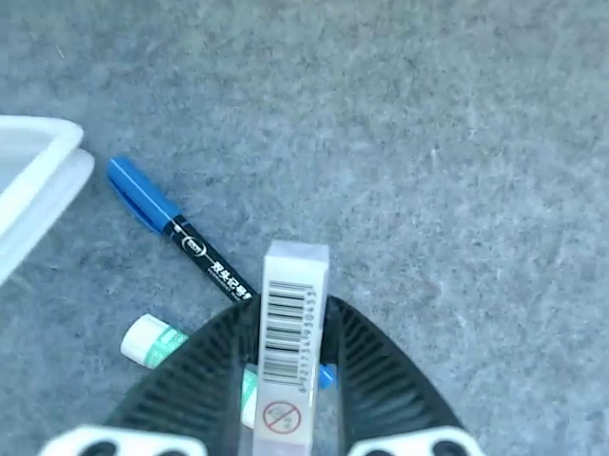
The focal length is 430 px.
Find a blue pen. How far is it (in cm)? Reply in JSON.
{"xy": [176, 238], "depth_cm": 19.0}
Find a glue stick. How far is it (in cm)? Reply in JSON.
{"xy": [153, 340], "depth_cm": 18.5}
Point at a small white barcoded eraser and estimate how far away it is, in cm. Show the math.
Pixel: (287, 332)
Endpoints: (259, 347), (319, 351)
Apparent span = √((319 - 259)² + (351 - 347)²) = 60 px
True span ≈ 1.7 cm
Distance from the camera = focal length × true span / apparent span = 430 × 1.7 / 60 = 12.2 cm
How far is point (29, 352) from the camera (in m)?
0.205
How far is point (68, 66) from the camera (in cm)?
20.5
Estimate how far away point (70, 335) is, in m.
0.203
